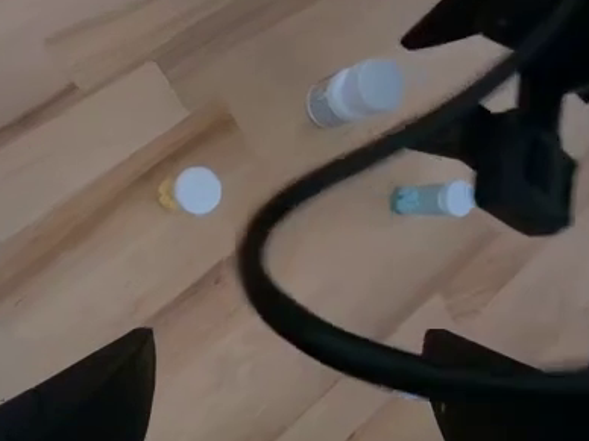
Starting from the current fingertip position, how should the arm move in the gripper frame to reach the white bottle near <360, 93>? Round it. Reply in plain English.
Answer:
The hand-frame displacement from the fingertips to the white bottle near <360, 93> is 6 centimetres right, 5 centimetres up and 22 centimetres forward.
For a straight-on approach to the white cap near <198, 184>, what lateral and vertical repositioning does the gripper need first? Round it. Reply in plain English.
Answer:
To face the white cap near <198, 184> head-on, the hand should translate 4 centimetres left and 1 centimetre up.
How far forward is the white cap near <198, 184>, measured from the fingertips along where the gripper points? Round it. Reply in plain English.
Answer:
The approach depth from the fingertips to the white cap near <198, 184> is about 17 centimetres.
